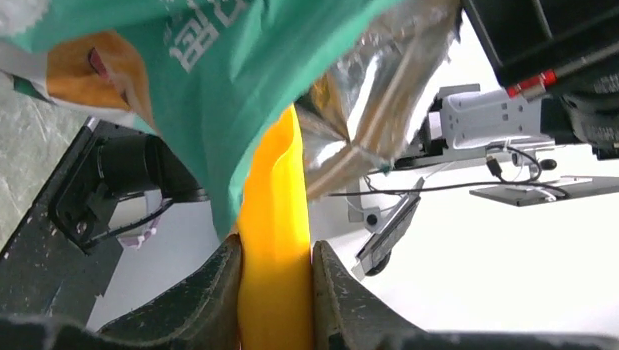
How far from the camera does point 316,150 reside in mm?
191

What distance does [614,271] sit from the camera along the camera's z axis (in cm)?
116.3

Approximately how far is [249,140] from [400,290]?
1063 mm

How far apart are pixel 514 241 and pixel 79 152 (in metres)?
1.008

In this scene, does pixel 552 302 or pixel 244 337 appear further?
pixel 552 302

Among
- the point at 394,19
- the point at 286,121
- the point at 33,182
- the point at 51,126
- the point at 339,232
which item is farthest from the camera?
the point at 339,232

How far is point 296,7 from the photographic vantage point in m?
0.128

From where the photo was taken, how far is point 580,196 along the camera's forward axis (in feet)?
2.163

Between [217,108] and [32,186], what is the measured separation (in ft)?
1.066

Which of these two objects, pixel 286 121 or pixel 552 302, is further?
pixel 552 302

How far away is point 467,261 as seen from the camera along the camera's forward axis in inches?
43.03

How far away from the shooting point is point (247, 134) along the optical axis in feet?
0.408

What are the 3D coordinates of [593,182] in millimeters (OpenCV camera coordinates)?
(453, 12, 694)

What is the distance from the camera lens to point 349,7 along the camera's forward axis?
4.76 inches

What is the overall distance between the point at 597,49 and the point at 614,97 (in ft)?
0.192

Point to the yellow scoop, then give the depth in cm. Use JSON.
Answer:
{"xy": [275, 193], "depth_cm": 13.7}

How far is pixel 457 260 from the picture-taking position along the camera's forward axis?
1.090m

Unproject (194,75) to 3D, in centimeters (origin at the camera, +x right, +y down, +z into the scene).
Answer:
(-3.7, -3.2, 13.8)
